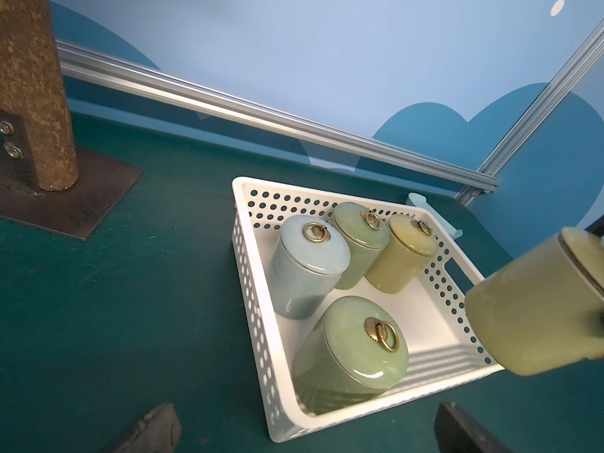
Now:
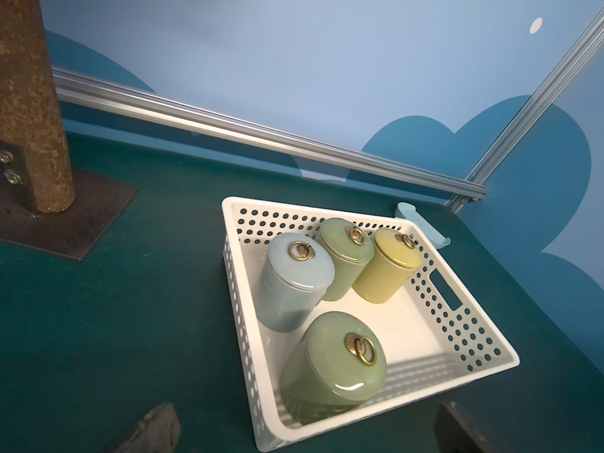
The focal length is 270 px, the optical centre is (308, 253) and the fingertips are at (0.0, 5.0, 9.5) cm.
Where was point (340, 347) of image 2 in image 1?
[360, 333]
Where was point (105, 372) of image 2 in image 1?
[110, 356]
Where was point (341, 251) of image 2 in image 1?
[356, 236]
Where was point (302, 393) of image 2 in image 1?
[317, 381]
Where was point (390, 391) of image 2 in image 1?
[408, 381]
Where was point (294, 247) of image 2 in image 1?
[309, 228]
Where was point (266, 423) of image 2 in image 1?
[284, 410]
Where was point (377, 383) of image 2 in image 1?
[399, 371]
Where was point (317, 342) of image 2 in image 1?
[334, 327]
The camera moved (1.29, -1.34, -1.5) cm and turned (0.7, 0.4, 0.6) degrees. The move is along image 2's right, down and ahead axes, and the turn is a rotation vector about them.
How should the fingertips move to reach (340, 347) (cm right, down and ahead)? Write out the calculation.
Same point in image 1: (360, 333)
Lens distortion: small
Corrected for the turn = (360, 333) rotated by (-0.7, -0.4, -0.6) degrees = (359, 336)
Shift in x = 359 - 340 = 19 px
Pixels from centre = 359 - 308 = 51 px
Depth = (focal length * move right - pixels from centre * move ahead) / shift = (270 * 1.29 - 51 * (-1.5)) / 19 = (348.3 - (-76.5)) / 19 = 424.8 / 19 = 22.4 cm
Right of the camera: about 2.6 cm
Down from the camera: about 7.2 cm
From the fingertips = (right, down, depth) - fingertips = (2.6, 7.2, 22.4) - (0.0, 5.0, 9.5) = (2.6, 2.2, 12.9) cm
Between the fingers? no
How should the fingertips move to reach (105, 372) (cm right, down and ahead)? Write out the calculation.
Same point in image 1: (110, 356)
Lens distortion: small, but non-square pixels can throw off triangulation
Estimated depth: about 23.1 cm
Right of the camera: about -17.4 cm
Down from the camera: about 9.4 cm
From the fingertips = (right, down, depth) - fingertips = (-17.4, 9.4, 23.1) - (0.0, 5.0, 9.5) = (-17.4, 4.4, 13.6) cm
Between the fingers? no
